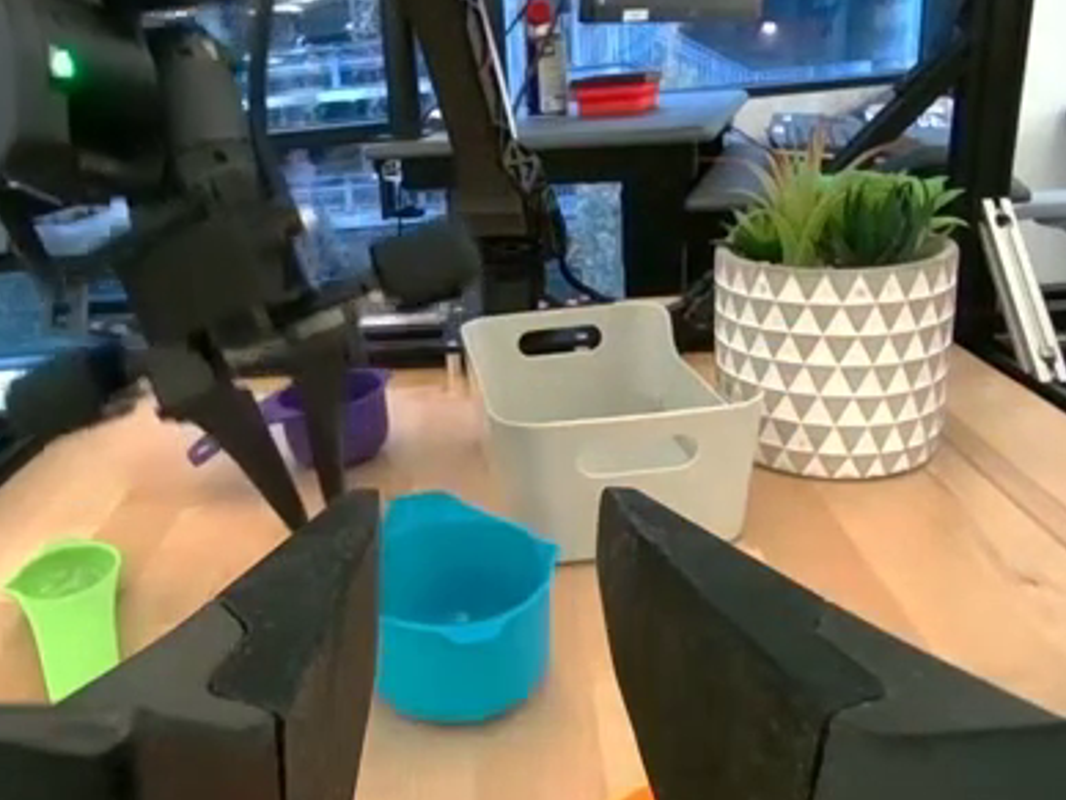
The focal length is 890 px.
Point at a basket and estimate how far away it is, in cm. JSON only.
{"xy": [600, 383], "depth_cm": 62.0}
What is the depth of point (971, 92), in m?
0.660
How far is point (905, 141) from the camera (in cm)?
70.1
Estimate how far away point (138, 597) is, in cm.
46.5
